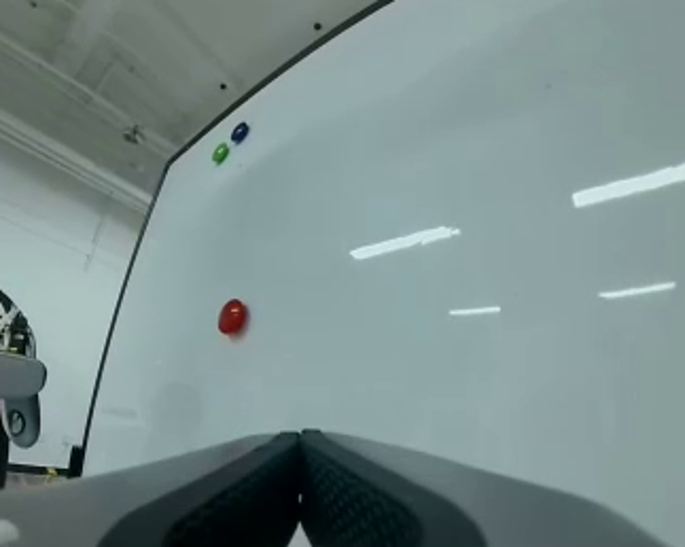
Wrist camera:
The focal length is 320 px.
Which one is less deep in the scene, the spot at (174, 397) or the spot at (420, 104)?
The spot at (420, 104)
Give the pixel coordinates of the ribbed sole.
Ribbed sole not found
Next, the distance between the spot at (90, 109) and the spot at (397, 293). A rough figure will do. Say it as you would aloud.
Three hundred twenty-eight centimetres
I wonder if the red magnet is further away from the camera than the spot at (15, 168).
No
